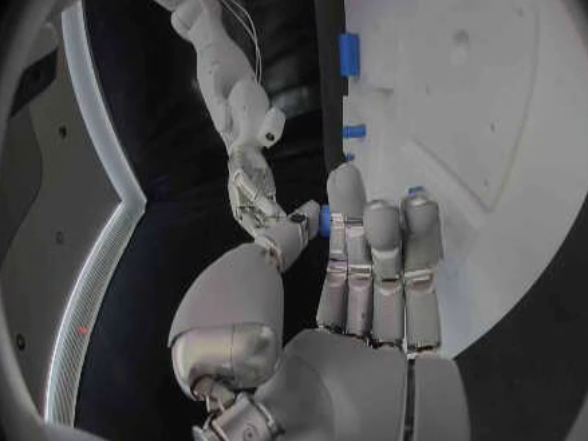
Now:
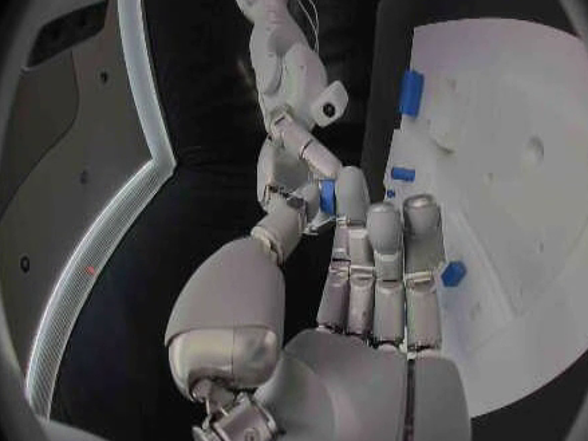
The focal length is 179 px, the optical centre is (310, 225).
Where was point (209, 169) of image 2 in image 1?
[179, 196]
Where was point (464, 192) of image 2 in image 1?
[410, 121]
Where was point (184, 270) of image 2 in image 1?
[171, 302]
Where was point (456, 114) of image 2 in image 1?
[389, 53]
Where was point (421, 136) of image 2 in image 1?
[365, 90]
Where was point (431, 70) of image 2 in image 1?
[364, 25]
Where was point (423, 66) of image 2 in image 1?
[356, 25]
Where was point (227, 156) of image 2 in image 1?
[194, 178]
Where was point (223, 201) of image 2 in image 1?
[197, 223]
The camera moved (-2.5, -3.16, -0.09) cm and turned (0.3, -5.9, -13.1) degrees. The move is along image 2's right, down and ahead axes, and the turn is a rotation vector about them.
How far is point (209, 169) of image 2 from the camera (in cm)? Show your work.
In image 1: (179, 196)
Lens distortion: too large to triangulate
Estimated depth ≈ 135.3 cm
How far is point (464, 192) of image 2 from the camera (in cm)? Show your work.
In image 1: (410, 121)
Lens distortion: too large to triangulate
Estimated depth ≈ 15.1 cm
